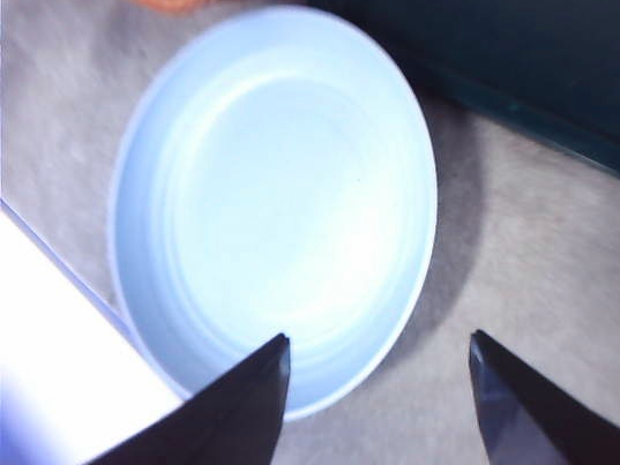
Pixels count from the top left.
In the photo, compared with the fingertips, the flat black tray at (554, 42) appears higher.
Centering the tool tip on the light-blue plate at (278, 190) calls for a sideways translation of 5.4 centimetres left.
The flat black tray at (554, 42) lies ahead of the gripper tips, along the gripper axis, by 12.3 centimetres.
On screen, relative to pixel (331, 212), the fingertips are lower.
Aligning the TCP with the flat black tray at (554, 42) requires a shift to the right.
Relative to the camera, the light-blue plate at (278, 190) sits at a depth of 27.9 centimetres.
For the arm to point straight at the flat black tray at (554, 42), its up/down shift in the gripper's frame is 6.4 centimetres up.
